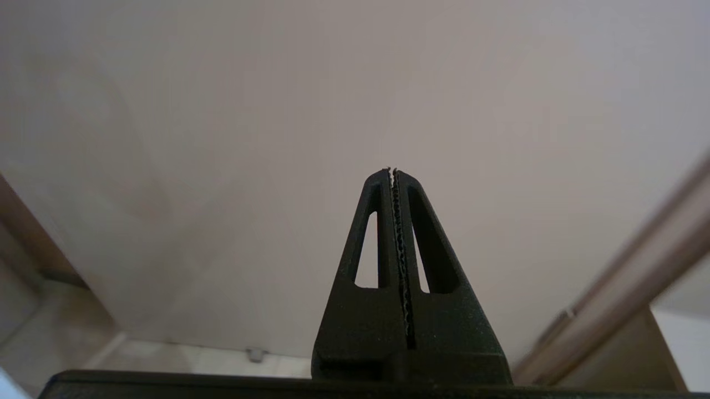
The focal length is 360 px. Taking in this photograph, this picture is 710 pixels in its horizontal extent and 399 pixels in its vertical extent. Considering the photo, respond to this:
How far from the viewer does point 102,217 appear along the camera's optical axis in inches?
23.26

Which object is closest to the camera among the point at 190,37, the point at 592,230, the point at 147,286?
the point at 190,37

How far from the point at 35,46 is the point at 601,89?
1.977ft

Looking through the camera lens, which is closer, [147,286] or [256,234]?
[256,234]

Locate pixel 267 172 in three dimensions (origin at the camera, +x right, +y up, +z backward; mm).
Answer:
(-115, 35, -484)

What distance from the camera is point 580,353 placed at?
68.6 cm

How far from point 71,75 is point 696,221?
0.76 m

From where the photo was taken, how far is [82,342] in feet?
3.00

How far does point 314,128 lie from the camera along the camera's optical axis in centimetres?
42.9

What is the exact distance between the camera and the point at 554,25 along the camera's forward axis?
318mm

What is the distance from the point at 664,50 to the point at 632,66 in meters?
0.02

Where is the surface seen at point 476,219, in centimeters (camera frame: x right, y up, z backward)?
(17.3, -2.9, -50.0)

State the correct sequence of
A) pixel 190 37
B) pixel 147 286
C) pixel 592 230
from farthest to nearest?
1. pixel 147 286
2. pixel 592 230
3. pixel 190 37

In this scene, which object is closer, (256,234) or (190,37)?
(190,37)

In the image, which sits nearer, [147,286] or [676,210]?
[676,210]

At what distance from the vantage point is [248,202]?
527 millimetres

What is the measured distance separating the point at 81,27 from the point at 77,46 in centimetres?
2.6

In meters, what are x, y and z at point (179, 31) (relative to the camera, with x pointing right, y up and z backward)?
(-0.178, 0.172, -0.369)

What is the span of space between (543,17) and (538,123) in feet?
0.36

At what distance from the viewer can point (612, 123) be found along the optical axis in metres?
0.37

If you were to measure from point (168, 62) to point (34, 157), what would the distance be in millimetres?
302

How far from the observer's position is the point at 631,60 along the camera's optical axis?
1.070 ft

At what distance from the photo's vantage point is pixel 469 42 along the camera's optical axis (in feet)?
1.12
